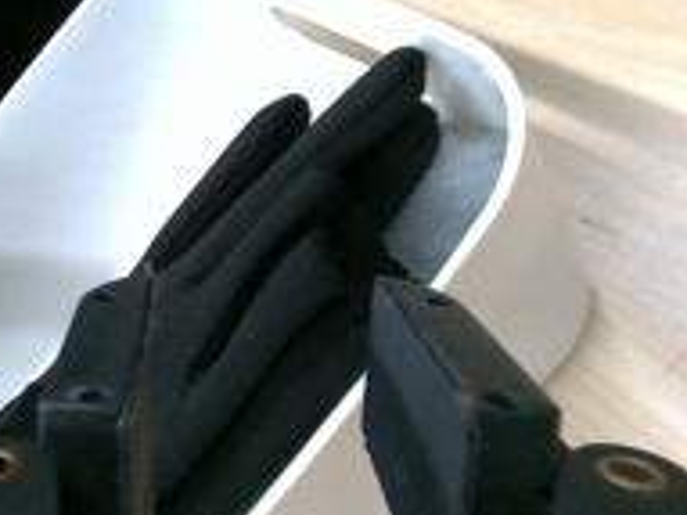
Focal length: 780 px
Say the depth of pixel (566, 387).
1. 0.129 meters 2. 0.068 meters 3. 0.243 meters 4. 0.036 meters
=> 3
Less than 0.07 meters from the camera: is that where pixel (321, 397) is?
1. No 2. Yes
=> 1
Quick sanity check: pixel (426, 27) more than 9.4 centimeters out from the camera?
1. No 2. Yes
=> 2
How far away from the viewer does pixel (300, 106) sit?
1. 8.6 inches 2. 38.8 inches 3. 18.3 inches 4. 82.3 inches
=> 1
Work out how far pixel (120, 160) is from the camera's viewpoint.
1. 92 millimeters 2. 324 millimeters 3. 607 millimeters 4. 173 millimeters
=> 2
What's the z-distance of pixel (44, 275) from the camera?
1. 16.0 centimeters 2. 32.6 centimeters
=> 2
